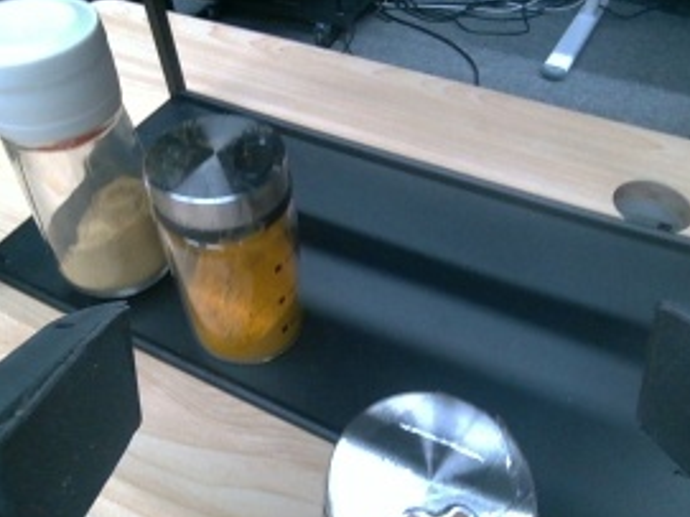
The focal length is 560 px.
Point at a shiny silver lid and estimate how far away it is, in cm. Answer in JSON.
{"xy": [429, 500], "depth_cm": 13.0}
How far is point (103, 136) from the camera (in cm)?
22.4
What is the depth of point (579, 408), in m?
0.248
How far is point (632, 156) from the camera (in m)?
0.380
